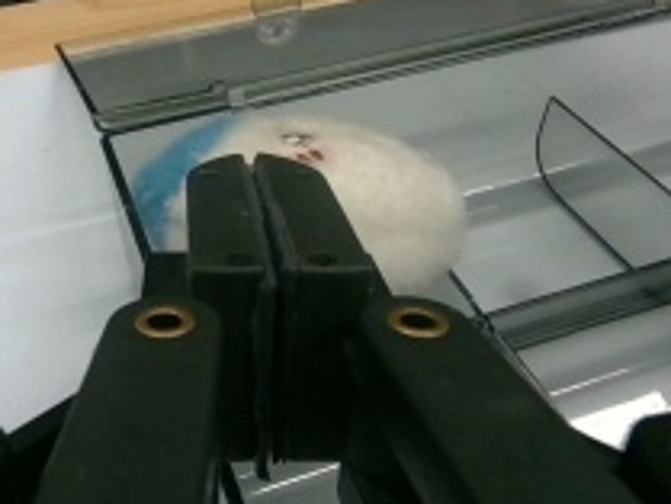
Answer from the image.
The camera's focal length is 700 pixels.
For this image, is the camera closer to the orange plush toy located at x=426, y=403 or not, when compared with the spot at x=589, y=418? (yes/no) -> I can't spot any orange plush toy.
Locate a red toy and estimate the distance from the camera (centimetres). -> This image doesn't seem to have a red toy in it.
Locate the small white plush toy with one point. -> x=377, y=194
